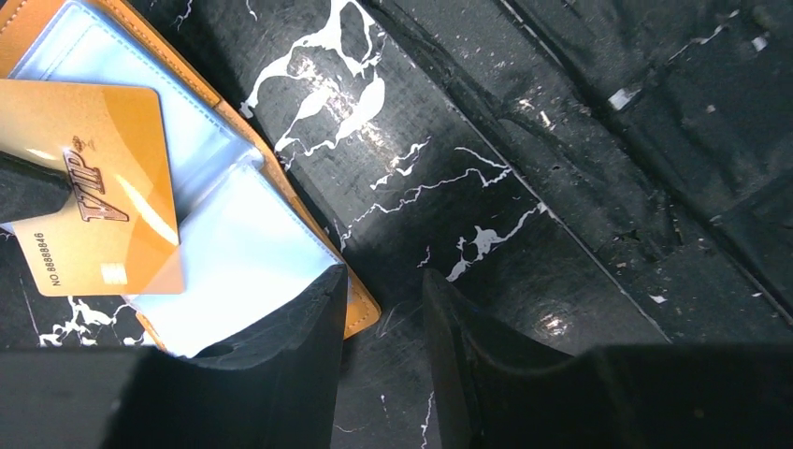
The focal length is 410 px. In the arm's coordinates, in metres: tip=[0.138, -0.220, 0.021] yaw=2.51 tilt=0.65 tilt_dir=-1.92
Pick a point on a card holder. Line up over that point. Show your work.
Card holder: pixel (245, 245)
Spot straight below the gripper: (386, 269)
Offset right in the picture ≈ -0.054 m
Offset up in the picture ≈ 0.009 m
Picture right, in the arm's axes = (cos(yaw), sin(yaw)) = (cos(2.51), sin(2.51)) = (-0.807, 0.590)
Picture up, in the arm's axes = (-sin(yaw), cos(yaw)) = (-0.590, -0.807)
Move = offset right × picture right + offset up × picture up = -0.054 × (-0.807, 0.590) + 0.009 × (-0.590, -0.807) = (0.038, -0.039) m
Goal = tip + move = (0.138, -0.220) + (0.038, -0.039) = (0.176, -0.259) m
Length of the move = √(0.038² + (-0.039)²) = 0.054 m
Lined up before moving (within 0.02 m)? 0.054 ≥ 0.02, so no
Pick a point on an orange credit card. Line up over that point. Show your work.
Orange credit card: pixel (105, 185)
Spot straight below the gripper: (386, 269)
Offset right in the picture ≈ -0.099 m
Offset up in the picture ≈ 0.033 m
Picture right, in the arm's axes = (cos(yaw), sin(yaw)) = (cos(2.51), sin(2.51)) = (-0.807, 0.590)
Picture up, in the arm's axes = (-sin(yaw), cos(yaw)) = (-0.590, -0.807)
Move = offset right × picture right + offset up × picture up = -0.099 × (-0.807, 0.590) + 0.033 × (-0.590, -0.807) = (0.060, -0.085) m
Goal = tip + move = (0.138, -0.220) + (0.060, -0.085) = (0.198, -0.305) m
Length of the move = √(0.060² + (-0.085)²) = 0.104 m
Lined up before moving (within 0.02 m)? 0.104 ≥ 0.02, so no
